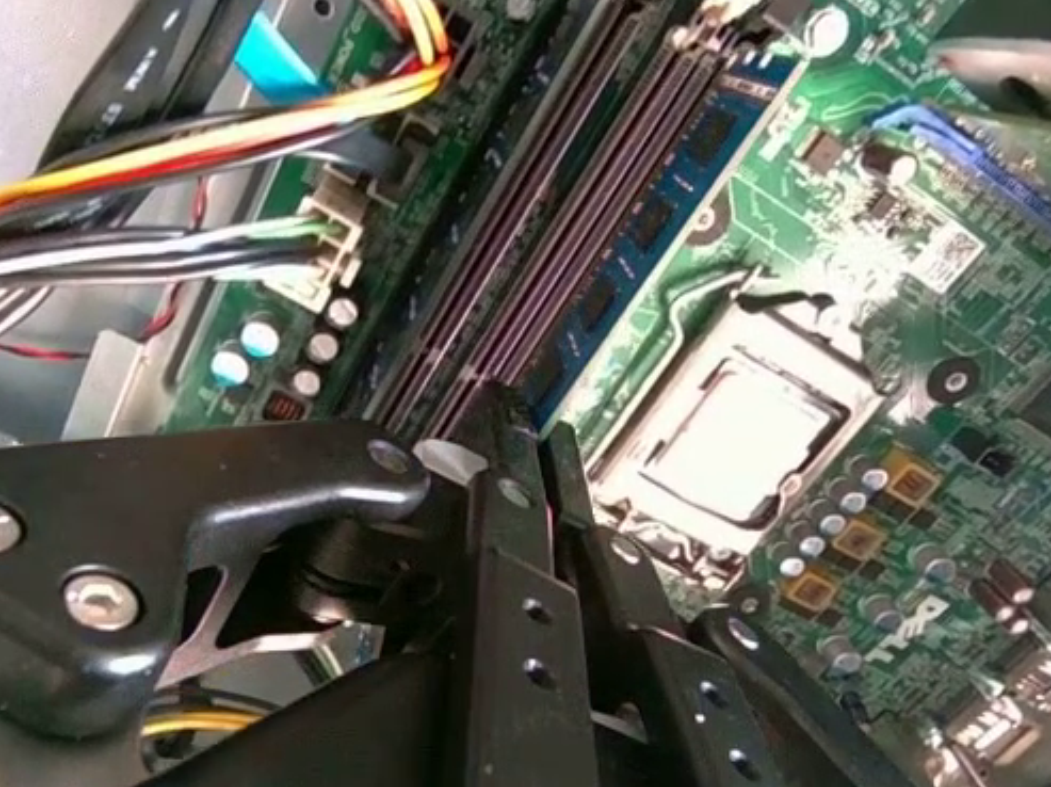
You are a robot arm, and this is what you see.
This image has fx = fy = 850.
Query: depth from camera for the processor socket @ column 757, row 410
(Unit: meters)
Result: 0.192 m
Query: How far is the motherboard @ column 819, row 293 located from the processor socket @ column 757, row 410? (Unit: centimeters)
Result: 2.8 cm
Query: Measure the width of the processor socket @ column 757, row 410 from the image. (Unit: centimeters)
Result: 5.7 cm
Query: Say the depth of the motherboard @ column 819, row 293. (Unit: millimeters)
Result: 182 mm
